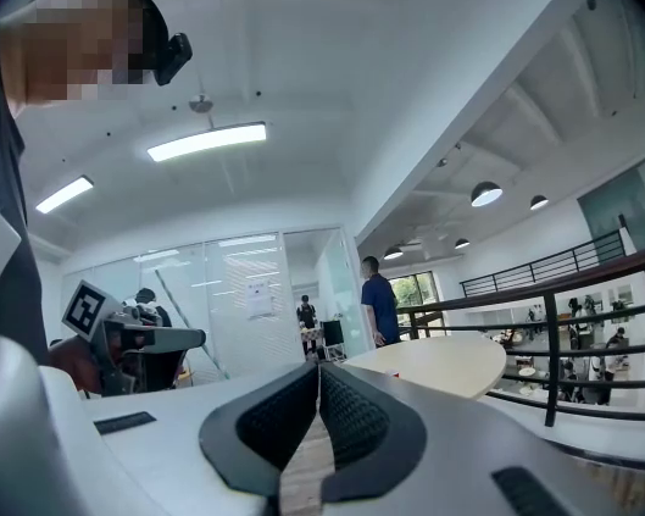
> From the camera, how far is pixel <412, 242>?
It's about 5003 millimetres away.
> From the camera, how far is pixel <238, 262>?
It's about 2312 millimetres away.
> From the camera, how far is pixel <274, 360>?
It's about 2066 millimetres away.
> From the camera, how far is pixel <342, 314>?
It's about 3121 millimetres away.
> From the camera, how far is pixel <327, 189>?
It's about 2882 millimetres away.
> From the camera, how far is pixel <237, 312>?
It's about 2130 millimetres away.
